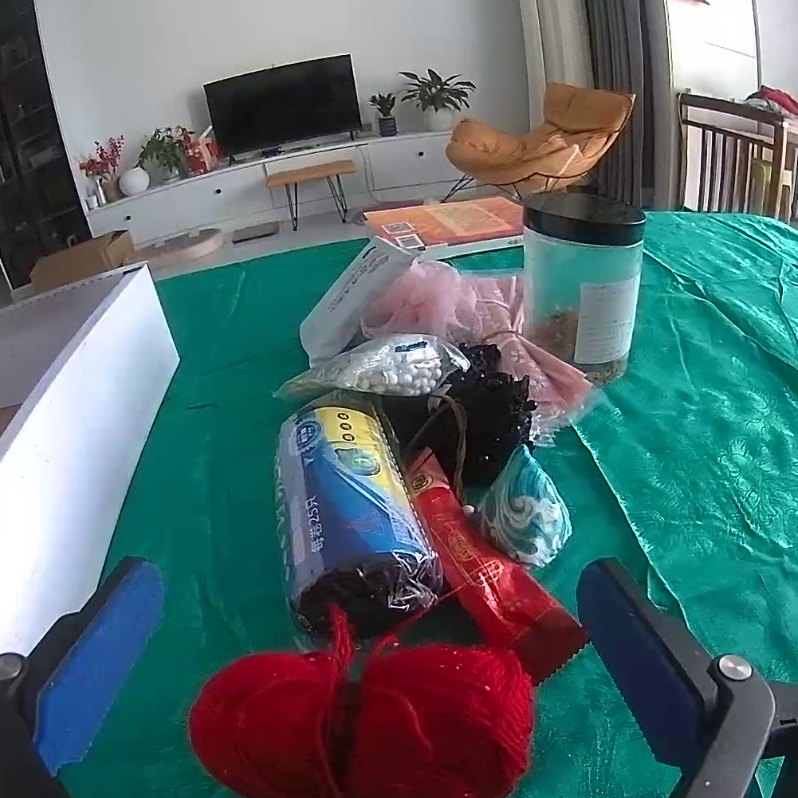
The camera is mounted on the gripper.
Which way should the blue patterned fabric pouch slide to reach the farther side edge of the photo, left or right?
left

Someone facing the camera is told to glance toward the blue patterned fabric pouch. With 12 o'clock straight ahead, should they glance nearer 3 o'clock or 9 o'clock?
9 o'clock

